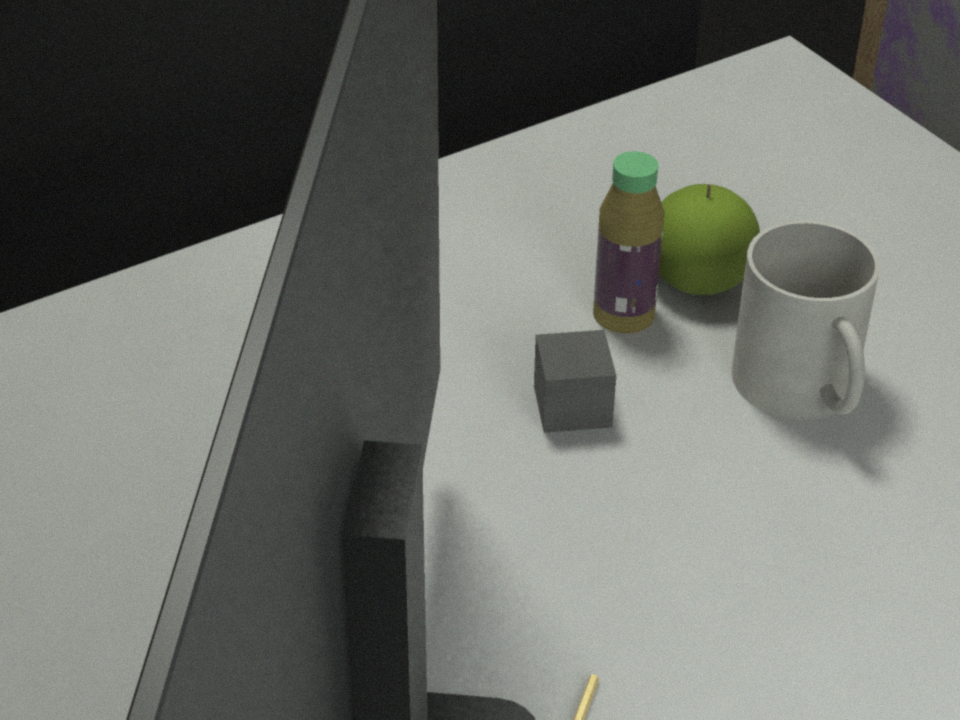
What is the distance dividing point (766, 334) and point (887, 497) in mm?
129

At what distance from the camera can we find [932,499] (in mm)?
1117

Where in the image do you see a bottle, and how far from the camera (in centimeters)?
[629,246], 118.7 centimeters

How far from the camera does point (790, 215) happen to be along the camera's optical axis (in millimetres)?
1344

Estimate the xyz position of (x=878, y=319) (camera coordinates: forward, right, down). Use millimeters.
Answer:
(1251, 283, -29)

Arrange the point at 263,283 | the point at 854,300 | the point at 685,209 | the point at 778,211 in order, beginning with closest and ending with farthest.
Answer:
the point at 263,283, the point at 854,300, the point at 685,209, the point at 778,211

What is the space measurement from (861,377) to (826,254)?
4.34 inches

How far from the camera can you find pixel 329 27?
1.437 meters

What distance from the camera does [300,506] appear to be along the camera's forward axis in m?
0.609

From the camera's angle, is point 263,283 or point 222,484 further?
point 263,283

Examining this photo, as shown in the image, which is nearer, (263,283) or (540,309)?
(263,283)

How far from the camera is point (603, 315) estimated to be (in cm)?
123.5

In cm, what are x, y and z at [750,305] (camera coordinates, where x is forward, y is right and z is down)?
(114.3, 17.5, -3.5)

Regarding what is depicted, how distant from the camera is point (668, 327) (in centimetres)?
124.3

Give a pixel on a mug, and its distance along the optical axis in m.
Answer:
(803, 334), 1.124 m

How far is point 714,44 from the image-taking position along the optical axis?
314.5 cm

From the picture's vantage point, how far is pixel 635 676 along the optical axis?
100.9cm

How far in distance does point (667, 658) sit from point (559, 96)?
2.417 feet

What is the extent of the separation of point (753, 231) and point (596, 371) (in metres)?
0.181
